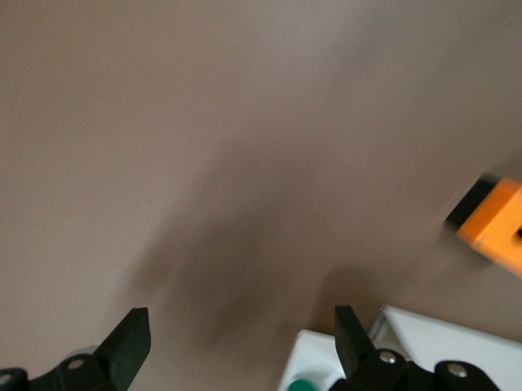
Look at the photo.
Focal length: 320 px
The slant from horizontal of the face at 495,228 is 11 deg.
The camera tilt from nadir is 17 deg.
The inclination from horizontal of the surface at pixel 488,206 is 86 deg.
